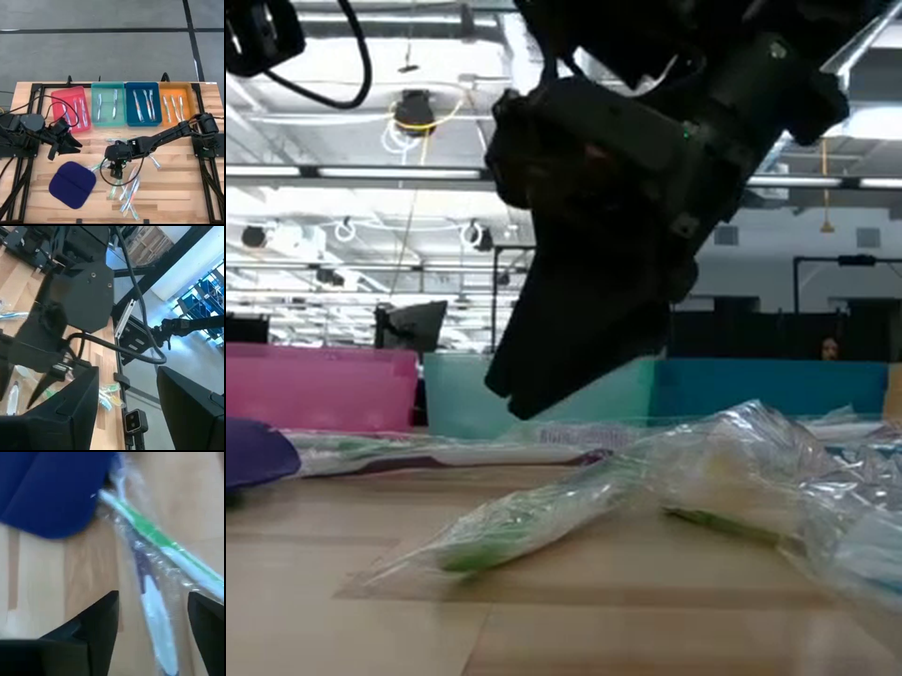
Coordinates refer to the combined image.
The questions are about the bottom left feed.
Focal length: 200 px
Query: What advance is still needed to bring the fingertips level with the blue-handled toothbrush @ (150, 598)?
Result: Around 1 inch.
